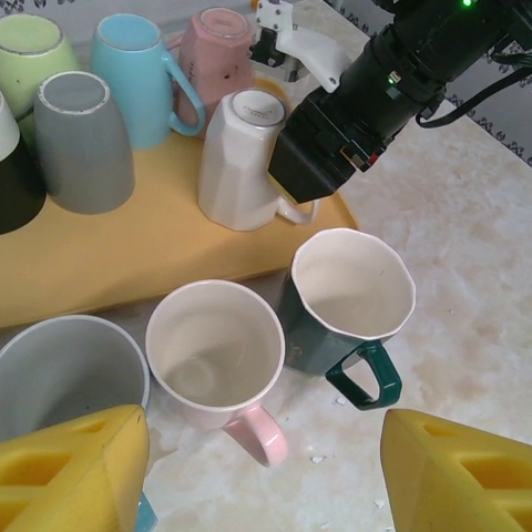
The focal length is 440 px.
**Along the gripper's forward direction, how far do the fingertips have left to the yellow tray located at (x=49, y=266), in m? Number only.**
0.258

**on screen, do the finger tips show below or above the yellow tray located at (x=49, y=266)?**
below

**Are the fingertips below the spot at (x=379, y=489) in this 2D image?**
no

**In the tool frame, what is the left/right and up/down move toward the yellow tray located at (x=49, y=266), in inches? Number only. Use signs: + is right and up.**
[-7.1, -3.4]

